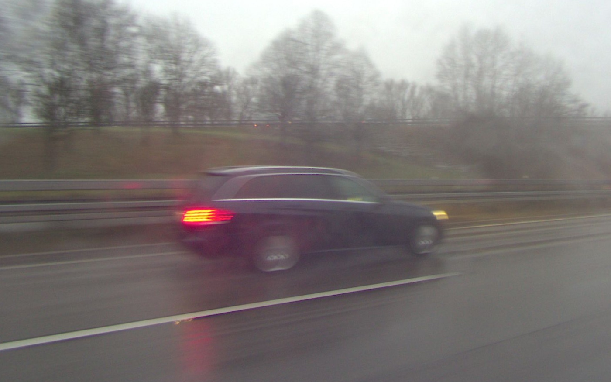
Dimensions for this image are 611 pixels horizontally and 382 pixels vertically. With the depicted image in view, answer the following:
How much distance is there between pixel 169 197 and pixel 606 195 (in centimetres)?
2017

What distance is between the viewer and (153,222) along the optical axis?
209 inches

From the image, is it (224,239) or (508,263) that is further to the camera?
(508,263)

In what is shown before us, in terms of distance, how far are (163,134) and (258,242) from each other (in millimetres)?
42827

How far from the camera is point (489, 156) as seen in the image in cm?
4634

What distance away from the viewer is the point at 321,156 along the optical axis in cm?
4572

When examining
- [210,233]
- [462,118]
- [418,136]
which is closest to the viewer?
[210,233]

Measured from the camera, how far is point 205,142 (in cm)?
4158

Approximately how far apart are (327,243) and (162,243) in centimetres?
243

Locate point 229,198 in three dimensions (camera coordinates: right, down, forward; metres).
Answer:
(-1.01, 0.09, 5.77)

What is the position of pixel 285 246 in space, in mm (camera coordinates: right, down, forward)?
(-282, 752, 6226)

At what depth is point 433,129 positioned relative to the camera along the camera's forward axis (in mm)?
55398

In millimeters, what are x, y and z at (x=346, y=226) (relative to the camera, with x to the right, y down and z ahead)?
(642, 534, 6701)

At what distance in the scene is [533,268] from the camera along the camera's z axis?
6.52 meters

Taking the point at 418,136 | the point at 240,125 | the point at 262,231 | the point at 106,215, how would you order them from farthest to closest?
1. the point at 240,125
2. the point at 418,136
3. the point at 262,231
4. the point at 106,215

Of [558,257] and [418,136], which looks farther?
[418,136]

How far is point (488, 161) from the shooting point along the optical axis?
46.4m

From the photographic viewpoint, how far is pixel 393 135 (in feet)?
183

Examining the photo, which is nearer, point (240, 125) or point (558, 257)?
point (558, 257)

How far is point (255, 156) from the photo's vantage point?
40.5 metres

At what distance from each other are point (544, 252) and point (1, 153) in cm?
3881

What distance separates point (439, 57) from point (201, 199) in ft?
18.3

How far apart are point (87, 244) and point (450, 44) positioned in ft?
15.6
